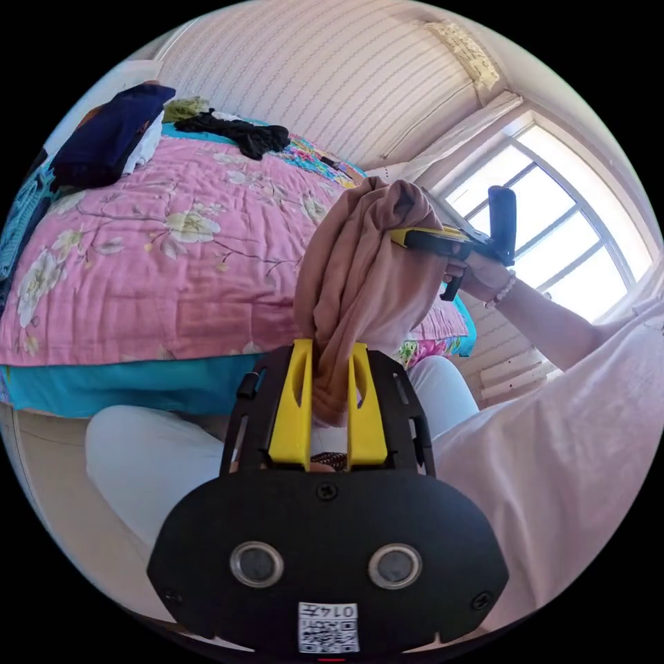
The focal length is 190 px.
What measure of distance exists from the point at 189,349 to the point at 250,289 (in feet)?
0.43

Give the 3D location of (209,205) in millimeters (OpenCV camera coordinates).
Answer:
(-268, -285, 305)

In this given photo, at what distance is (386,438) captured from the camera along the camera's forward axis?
0.07 m

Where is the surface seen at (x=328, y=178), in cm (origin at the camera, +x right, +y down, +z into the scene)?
(-3.5, -87.8, 85.6)

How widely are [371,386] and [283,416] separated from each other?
1.63 inches

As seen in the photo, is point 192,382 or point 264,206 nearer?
point 192,382

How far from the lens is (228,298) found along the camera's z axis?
26.3cm

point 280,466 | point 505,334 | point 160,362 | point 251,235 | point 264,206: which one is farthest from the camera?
point 505,334

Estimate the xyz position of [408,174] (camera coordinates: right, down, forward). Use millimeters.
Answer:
(870, -1924, 1697)

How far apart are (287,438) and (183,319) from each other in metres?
0.25

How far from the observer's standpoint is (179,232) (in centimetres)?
24.2

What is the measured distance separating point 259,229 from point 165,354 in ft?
1.01

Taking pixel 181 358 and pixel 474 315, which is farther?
pixel 474 315

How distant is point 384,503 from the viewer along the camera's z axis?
4.2cm

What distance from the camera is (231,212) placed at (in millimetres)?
337

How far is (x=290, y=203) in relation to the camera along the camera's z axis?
513 mm

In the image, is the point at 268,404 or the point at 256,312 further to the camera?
the point at 256,312

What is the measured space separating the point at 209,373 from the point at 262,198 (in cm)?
48.4

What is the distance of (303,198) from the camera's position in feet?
1.88

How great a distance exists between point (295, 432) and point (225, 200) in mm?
510

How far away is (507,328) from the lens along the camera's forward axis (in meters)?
1.34

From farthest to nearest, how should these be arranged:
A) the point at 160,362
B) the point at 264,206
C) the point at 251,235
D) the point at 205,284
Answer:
the point at 264,206, the point at 251,235, the point at 205,284, the point at 160,362

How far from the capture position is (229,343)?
250mm
